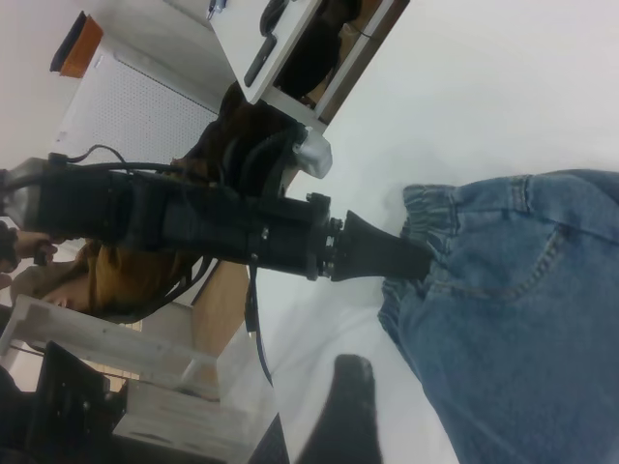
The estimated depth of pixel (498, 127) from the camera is 48.5 cm.
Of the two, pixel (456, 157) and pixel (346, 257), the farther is pixel (456, 157).
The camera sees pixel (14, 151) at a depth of 221.1 cm.
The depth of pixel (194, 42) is 215.6 cm.
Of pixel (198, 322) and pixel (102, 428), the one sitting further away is pixel (198, 322).
